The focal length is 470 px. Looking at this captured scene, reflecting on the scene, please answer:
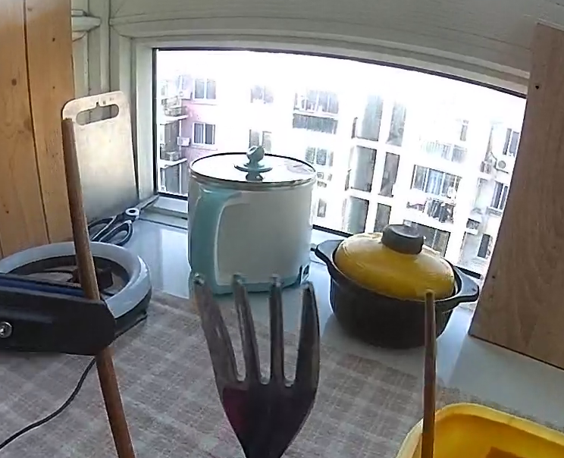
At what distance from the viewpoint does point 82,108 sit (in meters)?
0.70

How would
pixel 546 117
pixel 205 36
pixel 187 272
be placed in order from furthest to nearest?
pixel 205 36 → pixel 187 272 → pixel 546 117

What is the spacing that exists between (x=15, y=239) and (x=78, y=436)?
1.283ft

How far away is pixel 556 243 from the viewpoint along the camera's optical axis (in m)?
0.50

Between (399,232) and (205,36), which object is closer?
(399,232)

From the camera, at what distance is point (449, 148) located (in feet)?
2.15

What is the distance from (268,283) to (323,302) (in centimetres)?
7.5

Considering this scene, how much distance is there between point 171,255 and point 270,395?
59.4 cm

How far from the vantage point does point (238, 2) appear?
641 mm

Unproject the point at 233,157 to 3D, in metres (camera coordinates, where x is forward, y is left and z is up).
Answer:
(0.677, 0.068, 0.106)

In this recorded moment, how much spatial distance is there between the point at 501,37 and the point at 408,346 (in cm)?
40.7

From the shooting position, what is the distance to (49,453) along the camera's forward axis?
12.85 inches

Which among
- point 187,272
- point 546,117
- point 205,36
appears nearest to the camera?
point 546,117

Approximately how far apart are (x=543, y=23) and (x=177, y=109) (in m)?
0.61

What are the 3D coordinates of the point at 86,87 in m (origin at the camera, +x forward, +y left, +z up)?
(0.747, 0.329, 0.266)

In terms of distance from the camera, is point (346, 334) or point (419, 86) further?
point (419, 86)

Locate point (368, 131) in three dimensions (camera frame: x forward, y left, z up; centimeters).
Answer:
(70.3, -13.2, 15.4)

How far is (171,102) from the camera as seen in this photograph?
825 millimetres

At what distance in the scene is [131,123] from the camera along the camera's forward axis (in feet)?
2.64

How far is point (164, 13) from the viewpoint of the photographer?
689mm

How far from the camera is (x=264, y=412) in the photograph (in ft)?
0.40

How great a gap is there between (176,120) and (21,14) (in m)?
0.35
